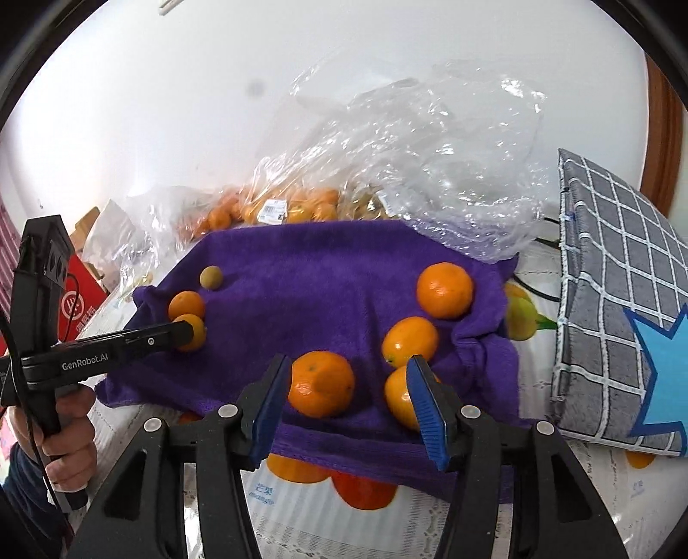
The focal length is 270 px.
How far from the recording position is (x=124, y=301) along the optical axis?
0.308 metres

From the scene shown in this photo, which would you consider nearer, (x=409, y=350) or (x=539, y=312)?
(x=409, y=350)

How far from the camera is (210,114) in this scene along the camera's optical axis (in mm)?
356

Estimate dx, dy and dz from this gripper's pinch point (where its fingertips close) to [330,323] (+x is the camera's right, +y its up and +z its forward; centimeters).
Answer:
(-1.6, 1.2, 7.9)

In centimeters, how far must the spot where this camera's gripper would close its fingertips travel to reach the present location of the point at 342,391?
2.1

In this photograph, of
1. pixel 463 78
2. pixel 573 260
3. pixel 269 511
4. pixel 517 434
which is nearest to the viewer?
pixel 517 434

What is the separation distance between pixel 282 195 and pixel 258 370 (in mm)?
270

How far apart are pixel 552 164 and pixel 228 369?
492mm

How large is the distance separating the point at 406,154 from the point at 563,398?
0.275m

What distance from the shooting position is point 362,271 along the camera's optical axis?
0.814ft

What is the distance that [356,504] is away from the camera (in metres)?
0.110

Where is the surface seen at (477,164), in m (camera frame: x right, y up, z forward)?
(0.123, 0.123, 0.211)

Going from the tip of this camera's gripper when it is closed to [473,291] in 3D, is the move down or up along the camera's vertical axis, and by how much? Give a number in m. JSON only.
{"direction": "up", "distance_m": 0.037}

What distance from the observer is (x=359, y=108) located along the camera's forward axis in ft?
0.988

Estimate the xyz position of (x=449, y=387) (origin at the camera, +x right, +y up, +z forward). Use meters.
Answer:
(0.037, -0.035, 0.088)

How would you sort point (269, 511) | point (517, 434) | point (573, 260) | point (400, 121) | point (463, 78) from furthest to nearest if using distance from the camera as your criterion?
1. point (400, 121)
2. point (573, 260)
3. point (463, 78)
4. point (269, 511)
5. point (517, 434)

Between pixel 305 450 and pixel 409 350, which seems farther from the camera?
pixel 409 350

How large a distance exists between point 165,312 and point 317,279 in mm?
174

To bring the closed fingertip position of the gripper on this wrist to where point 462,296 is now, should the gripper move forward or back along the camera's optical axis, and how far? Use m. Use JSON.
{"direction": "forward", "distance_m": 0.041}

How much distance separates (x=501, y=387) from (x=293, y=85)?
344mm

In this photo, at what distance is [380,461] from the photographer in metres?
0.102

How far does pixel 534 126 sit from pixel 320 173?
28.5 cm

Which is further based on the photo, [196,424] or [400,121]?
[400,121]

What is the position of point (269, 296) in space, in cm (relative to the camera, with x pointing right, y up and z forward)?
(-7.7, -0.3, 24.7)

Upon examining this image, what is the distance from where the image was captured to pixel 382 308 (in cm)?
21.1

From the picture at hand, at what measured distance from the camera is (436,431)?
0.072 m

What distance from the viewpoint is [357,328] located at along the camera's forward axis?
0.199 metres
